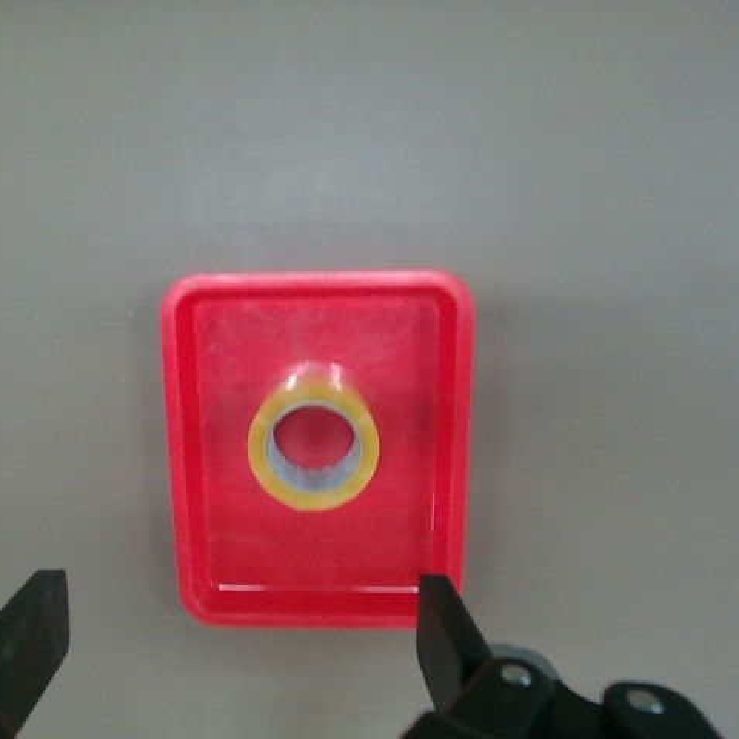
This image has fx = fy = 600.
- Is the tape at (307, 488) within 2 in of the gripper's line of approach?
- no
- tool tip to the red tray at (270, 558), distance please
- around 17.1 in
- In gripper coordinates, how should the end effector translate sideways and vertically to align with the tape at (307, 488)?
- 1.2 in right / 3.2 in down
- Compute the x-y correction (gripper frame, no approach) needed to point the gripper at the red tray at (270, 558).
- 0.1 in left / 6.7 in down
